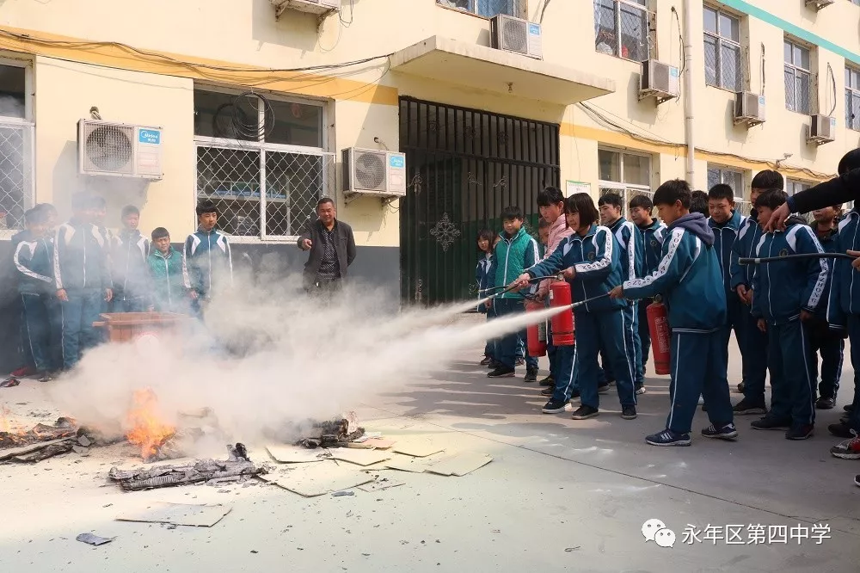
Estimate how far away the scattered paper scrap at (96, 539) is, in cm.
312.1
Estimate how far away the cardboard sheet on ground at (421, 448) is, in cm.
468.4
